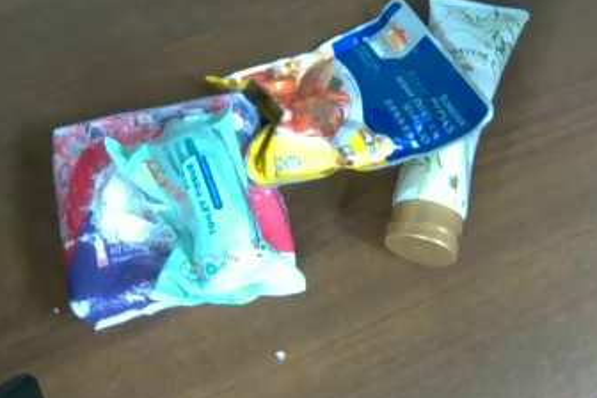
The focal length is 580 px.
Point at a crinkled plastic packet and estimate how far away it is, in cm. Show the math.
Pixel: (372, 100)
Endpoints: (251, 144), (450, 60)
Size in pixels = sqrt((450 - 251)^2 + (144 - 60)^2) = 216 px
Physical size: about 14.7 cm
Distance = focal length * physical size / size in pixels = 580 * 14.7 / 216 = 39.5 cm
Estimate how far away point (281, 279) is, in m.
0.317
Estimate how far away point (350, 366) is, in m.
0.376
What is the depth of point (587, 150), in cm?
43.0
